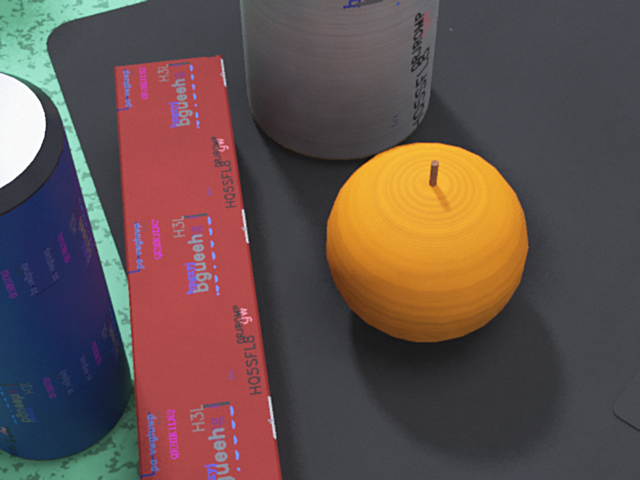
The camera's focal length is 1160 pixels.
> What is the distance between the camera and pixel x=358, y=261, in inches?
15 inches
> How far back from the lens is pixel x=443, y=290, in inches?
14 inches
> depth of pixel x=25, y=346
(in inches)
13 inches
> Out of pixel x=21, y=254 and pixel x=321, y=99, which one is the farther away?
pixel x=321, y=99
